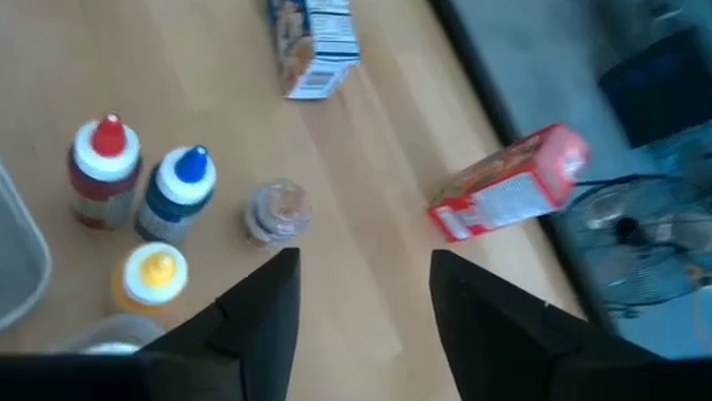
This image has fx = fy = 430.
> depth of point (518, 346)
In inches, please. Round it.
Its depth is about 3 in.
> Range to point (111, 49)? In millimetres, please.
Its depth is about 305 mm.
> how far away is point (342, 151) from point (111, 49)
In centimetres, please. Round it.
Somewhere around 20 cm.
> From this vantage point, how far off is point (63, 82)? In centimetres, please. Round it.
I'd estimate 28 cm.
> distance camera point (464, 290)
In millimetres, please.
The camera is 86 mm from point (464, 290).
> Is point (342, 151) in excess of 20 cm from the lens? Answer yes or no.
Yes.
